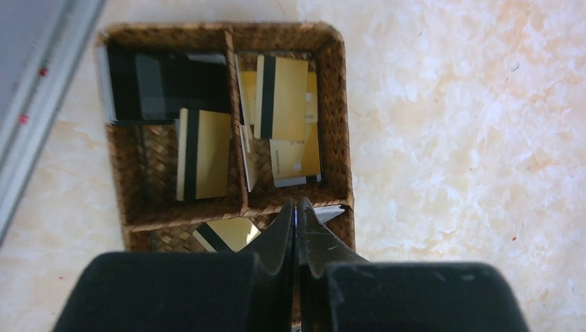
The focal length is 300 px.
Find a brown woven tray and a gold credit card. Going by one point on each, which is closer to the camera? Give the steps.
Brown woven tray: pixel (159, 219), depth ~ 24.1 cm
Gold credit card: pixel (281, 72), depth ~ 31.4 cm
Compare the depths: 24.1 < 31.4
Closer: brown woven tray
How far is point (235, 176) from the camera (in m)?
0.316
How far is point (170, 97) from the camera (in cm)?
26.0
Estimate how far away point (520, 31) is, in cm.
39.3
